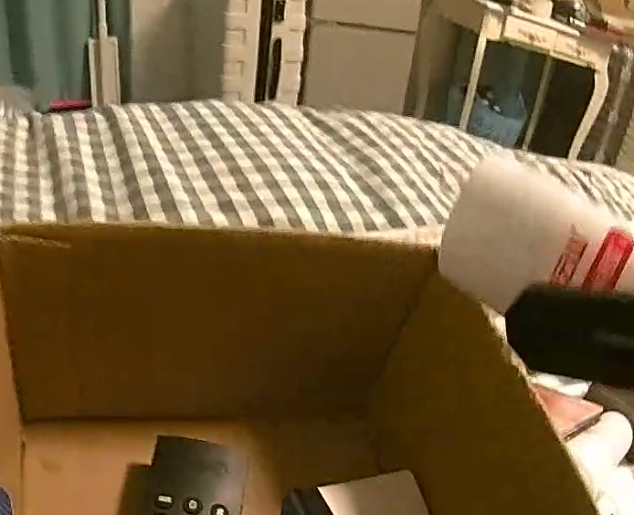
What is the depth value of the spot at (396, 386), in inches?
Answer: ~10.4 inches.
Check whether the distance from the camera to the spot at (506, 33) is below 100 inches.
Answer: Yes.
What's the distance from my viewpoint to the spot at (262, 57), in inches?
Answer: ~66.9 inches.
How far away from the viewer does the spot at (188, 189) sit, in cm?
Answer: ~36.0 centimeters.
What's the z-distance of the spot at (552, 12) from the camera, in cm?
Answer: ~202.7 centimeters.
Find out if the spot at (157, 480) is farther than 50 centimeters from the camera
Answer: No.
